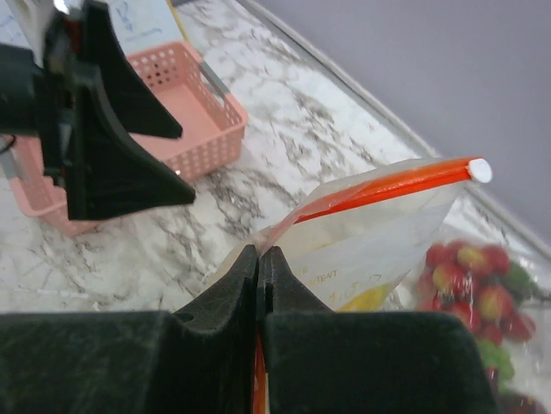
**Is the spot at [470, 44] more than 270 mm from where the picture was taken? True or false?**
True.

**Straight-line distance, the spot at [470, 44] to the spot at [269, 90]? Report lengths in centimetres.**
Just about 32.3 cm.

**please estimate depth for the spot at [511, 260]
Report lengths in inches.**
Its depth is about 16.1 in.

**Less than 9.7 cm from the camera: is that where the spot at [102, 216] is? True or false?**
False.

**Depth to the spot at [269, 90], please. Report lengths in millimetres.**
Around 619 mm.

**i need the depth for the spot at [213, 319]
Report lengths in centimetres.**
I'd say 7.1 cm.

